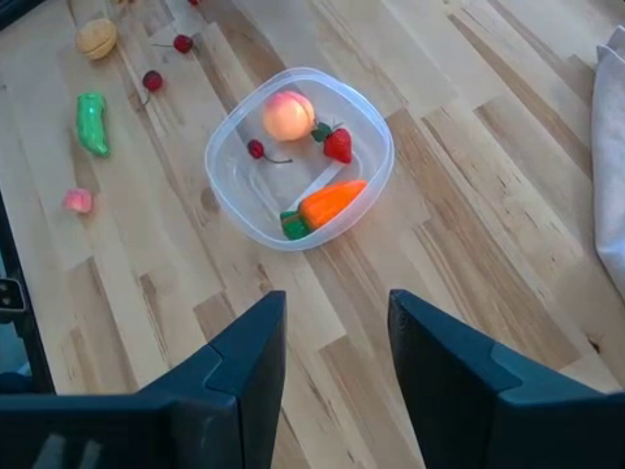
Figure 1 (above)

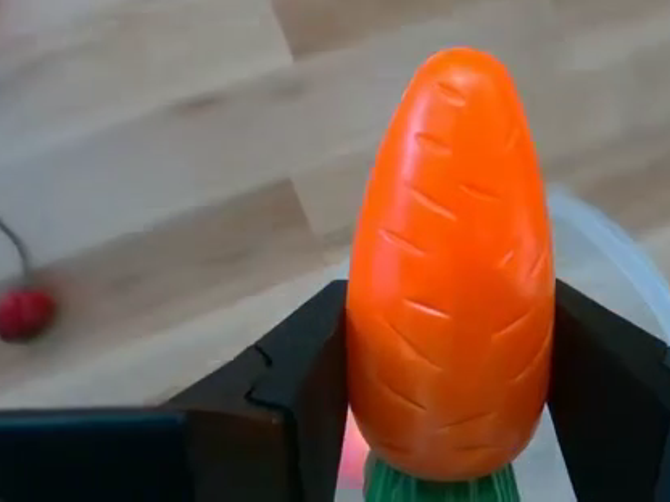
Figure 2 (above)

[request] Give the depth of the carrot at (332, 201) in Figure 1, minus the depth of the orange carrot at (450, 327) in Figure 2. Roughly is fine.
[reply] 34 cm
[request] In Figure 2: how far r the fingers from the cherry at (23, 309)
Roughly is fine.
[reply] 19 cm
